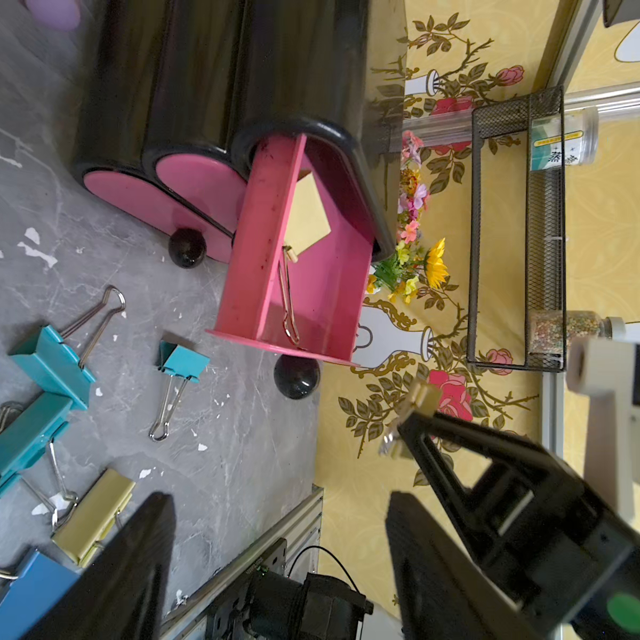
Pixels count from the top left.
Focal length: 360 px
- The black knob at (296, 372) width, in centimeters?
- Roughly 2.9 cm.
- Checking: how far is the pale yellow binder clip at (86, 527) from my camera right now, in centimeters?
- The camera is 23.4 cm from the pale yellow binder clip at (86, 527).
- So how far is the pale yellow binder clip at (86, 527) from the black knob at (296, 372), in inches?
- ~6.7 in
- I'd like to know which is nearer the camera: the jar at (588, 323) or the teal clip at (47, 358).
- Going with the teal clip.
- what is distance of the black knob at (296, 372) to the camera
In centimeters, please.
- Roughly 22.3 cm.
